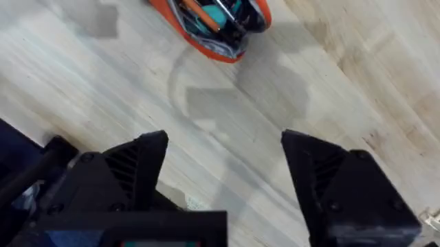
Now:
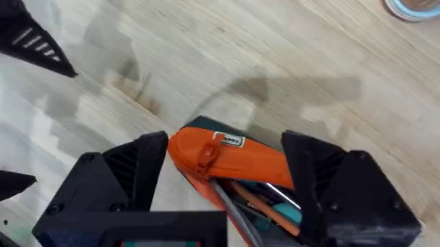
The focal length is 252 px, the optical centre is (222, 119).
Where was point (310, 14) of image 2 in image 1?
out of view
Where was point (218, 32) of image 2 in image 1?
out of view
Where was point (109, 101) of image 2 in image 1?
out of view
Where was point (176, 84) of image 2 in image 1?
out of view
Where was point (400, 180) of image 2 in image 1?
[317, 11]
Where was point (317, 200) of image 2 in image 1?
on the gripper
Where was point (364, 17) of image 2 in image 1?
out of view
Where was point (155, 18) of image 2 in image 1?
out of view
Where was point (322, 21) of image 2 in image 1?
out of view
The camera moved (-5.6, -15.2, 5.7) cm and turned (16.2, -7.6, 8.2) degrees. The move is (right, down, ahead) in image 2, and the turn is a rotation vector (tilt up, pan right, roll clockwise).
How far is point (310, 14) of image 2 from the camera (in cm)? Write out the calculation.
Match in image 1: out of view, so can't triangulate
Estimated depth ~ 31.7 cm
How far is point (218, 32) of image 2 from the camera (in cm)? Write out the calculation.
Match in image 1: out of view, so can't triangulate
Estimated depth ~ 32.9 cm
